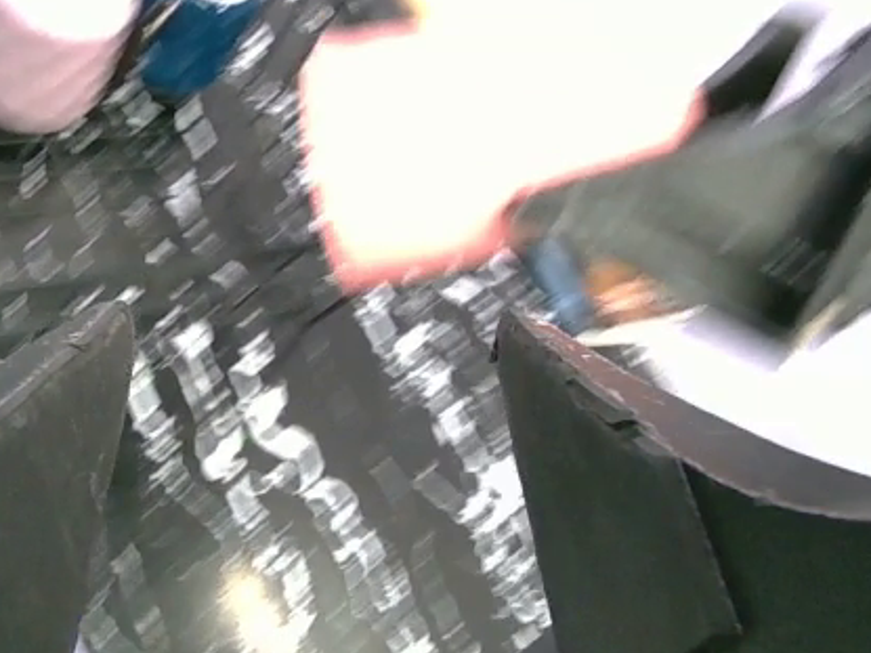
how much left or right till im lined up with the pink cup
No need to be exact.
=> Around 16 centimeters left.
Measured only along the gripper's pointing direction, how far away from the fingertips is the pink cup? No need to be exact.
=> Estimated 28 centimeters.
